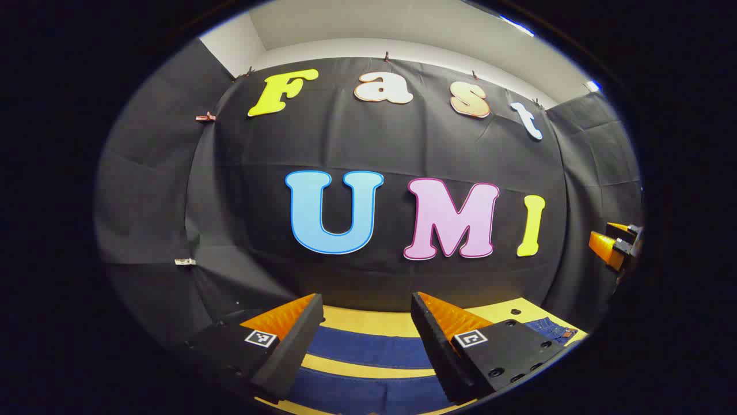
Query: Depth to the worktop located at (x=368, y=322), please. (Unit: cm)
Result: 57.3 centimeters
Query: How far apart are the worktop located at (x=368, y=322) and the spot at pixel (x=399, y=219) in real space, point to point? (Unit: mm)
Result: 452 millimeters
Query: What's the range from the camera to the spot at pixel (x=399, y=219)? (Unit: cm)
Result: 59.2 centimeters
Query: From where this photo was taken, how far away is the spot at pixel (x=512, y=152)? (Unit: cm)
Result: 58.2 centimeters
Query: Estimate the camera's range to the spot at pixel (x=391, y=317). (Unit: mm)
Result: 599 millimeters
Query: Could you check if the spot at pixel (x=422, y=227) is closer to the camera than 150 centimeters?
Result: Yep
